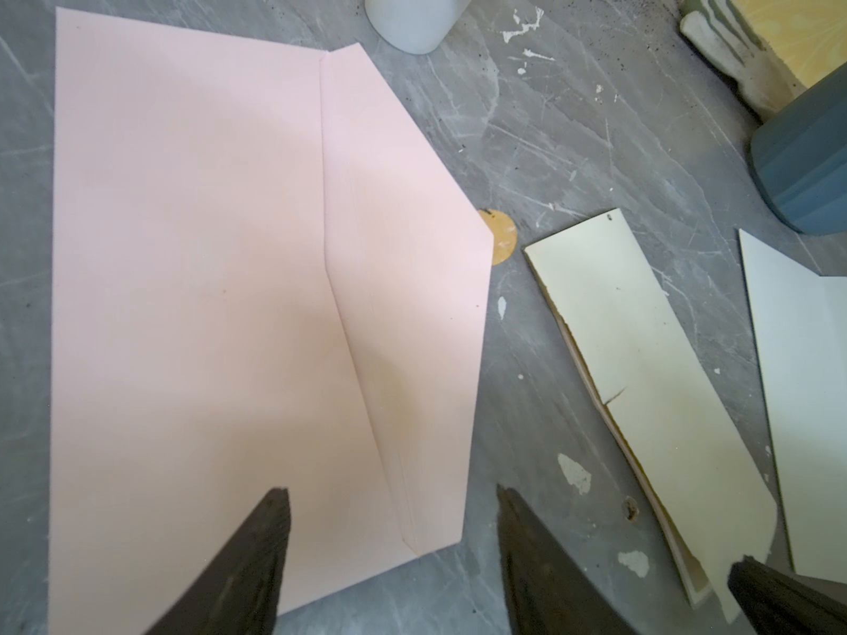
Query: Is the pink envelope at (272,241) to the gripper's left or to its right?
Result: left
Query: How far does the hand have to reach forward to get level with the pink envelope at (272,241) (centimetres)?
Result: about 8 cm
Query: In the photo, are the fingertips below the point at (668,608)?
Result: no
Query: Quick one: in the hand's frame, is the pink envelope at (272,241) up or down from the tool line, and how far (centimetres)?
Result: up by 4 cm
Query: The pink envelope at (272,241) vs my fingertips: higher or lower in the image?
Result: higher
